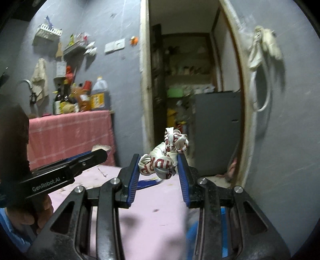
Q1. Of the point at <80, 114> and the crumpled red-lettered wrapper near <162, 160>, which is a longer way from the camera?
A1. The farther one is the point at <80, 114>.

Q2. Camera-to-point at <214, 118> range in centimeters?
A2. 102.4 cm, roughly.

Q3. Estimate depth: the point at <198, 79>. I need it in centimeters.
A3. The point at <198, 79> sits about 182.6 cm away.

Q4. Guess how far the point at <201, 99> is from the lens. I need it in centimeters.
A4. Around 101.5 cm.

